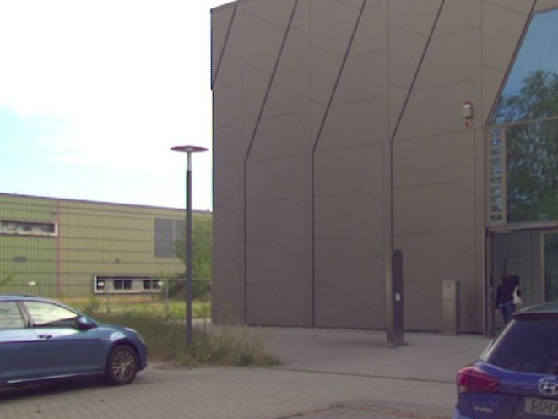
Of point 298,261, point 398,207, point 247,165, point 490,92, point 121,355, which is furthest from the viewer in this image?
point 247,165

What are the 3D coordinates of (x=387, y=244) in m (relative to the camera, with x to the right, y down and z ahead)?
(2.87, 0.91, 22.17)

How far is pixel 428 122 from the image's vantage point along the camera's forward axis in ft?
71.0

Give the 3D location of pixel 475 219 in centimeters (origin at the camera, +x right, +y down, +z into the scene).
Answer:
(481, 23, 2047)

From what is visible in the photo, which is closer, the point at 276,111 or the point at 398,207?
the point at 398,207

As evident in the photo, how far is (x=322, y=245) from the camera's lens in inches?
936

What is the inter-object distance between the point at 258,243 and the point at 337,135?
413 cm

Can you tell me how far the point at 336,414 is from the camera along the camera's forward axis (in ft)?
32.5

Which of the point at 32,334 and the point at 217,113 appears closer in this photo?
the point at 32,334

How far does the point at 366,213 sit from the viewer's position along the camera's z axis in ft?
74.7

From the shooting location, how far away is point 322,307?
77.3 feet

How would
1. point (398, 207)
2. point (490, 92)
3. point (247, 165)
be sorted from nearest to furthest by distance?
point (490, 92) < point (398, 207) < point (247, 165)

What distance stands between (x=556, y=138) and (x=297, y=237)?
910 inches

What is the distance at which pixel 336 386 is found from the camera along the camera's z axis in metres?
12.2

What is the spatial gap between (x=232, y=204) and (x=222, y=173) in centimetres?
110

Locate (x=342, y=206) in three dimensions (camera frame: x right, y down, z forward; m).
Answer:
(1.76, -0.08, 23.34)

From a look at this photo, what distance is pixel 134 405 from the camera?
35.9ft

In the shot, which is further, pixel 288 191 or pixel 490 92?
pixel 288 191

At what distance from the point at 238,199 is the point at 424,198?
6775 mm

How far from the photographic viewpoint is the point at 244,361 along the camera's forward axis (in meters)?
15.1

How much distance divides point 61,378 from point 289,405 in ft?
11.9

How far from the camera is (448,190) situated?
21049mm

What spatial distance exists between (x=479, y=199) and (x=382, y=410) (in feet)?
37.3
